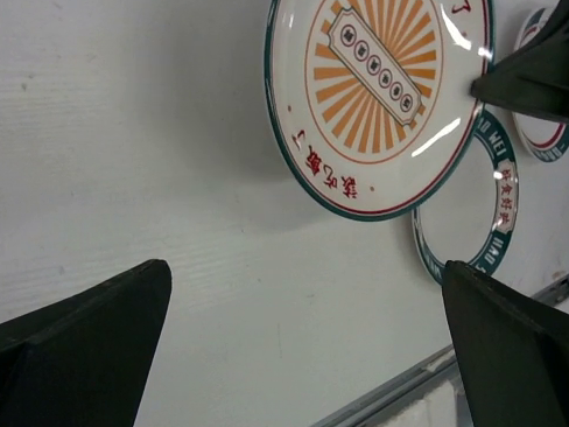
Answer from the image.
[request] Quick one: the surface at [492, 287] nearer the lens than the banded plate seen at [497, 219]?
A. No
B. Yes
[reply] B. Yes
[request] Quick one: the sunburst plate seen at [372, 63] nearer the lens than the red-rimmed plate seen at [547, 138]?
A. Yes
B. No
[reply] A. Yes
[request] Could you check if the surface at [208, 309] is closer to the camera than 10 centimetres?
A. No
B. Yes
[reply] A. No
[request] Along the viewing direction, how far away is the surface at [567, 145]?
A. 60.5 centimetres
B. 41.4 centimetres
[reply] A. 60.5 centimetres
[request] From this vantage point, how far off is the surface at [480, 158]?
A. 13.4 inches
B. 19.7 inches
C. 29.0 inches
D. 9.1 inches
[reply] B. 19.7 inches
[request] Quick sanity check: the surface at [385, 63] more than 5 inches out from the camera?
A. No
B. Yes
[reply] B. Yes
